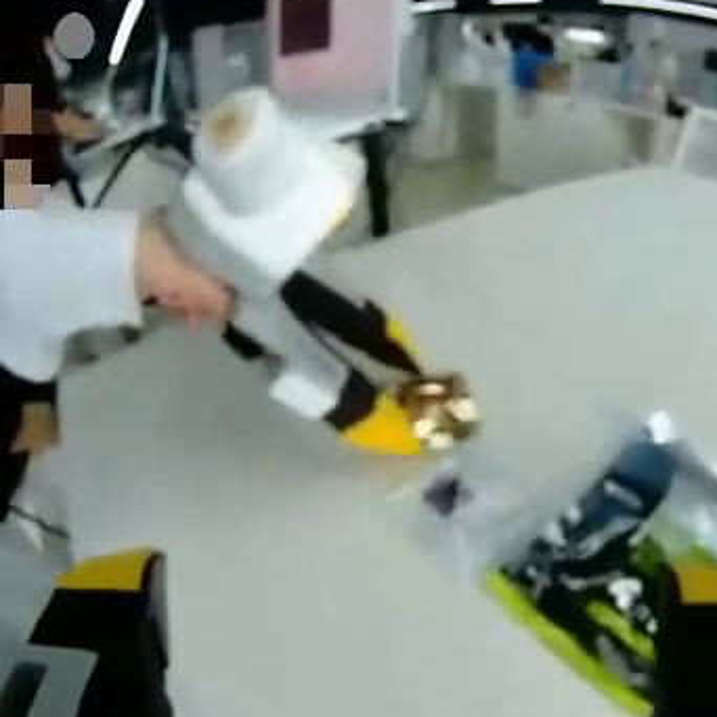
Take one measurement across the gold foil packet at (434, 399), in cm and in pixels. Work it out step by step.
Real size ≈ 4.7 cm
Edges: (425, 376), (452, 443)
Size in pixels = √((452 − 425)² + (443 − 376)²) = 72 px
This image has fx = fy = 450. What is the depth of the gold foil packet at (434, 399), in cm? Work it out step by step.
Depth = focal length × real size ÷ size in pixels = 450 × 4.7 ÷ 72 = 29.4 cm
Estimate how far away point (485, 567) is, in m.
0.199
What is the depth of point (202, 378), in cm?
32.5
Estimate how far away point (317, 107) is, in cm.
54.7
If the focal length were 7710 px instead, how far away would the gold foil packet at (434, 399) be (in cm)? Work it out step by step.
Depth = focal length × real size ÷ size in pixels = 7710 × 4.7 ÷ 72 = 503.3 cm
